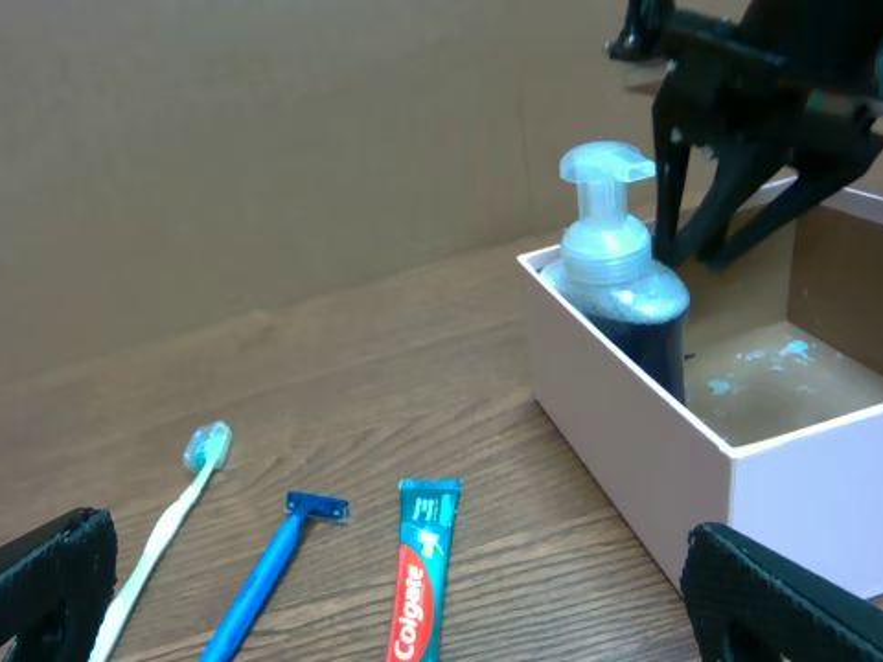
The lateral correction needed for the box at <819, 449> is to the right.
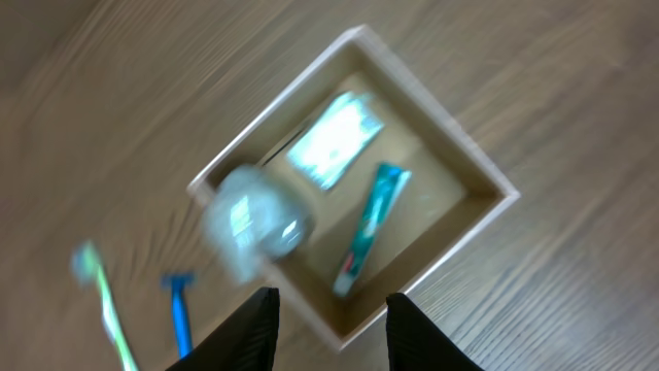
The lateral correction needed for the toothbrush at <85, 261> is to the left.
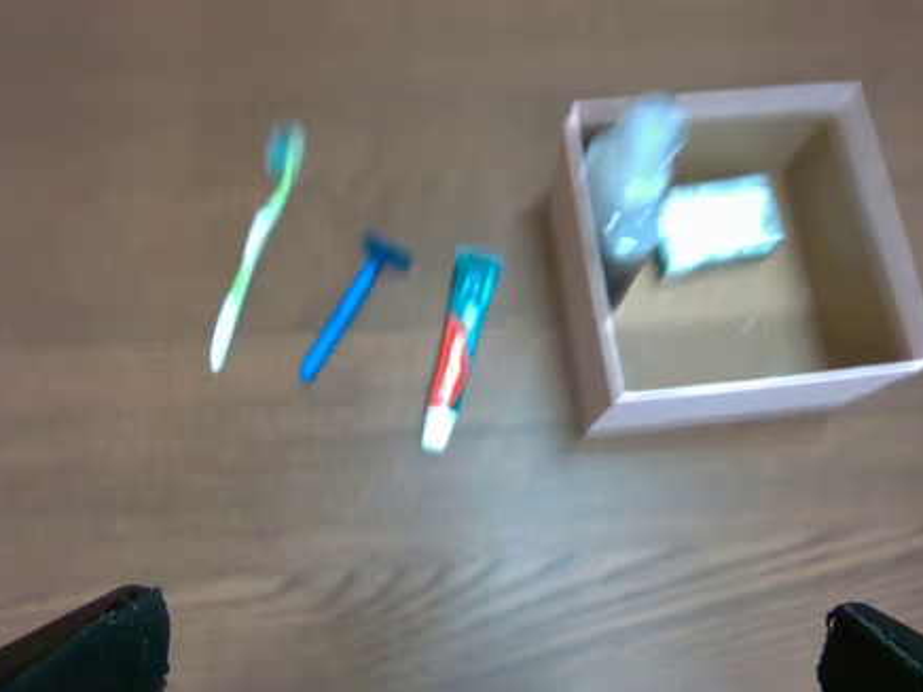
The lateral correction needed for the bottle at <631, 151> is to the right.
